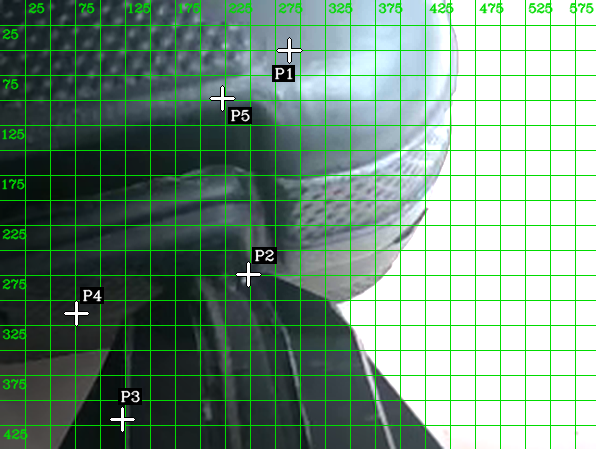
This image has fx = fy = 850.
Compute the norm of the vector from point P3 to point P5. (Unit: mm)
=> 30
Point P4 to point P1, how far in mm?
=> 38
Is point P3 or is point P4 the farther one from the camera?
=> point P4
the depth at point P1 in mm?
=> 78
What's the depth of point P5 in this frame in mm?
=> 76
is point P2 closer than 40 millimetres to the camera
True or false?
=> False.
